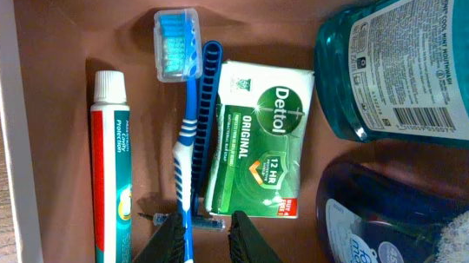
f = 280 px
- the blue mouthwash bottle at [401, 47] left or right of hand: Right
- end effector to the blue mouthwash bottle at [401, 47] axial: 4.7 centimetres
- EE-frame vertical error the blue mouthwash bottle at [401, 47]: Up 5.1 centimetres
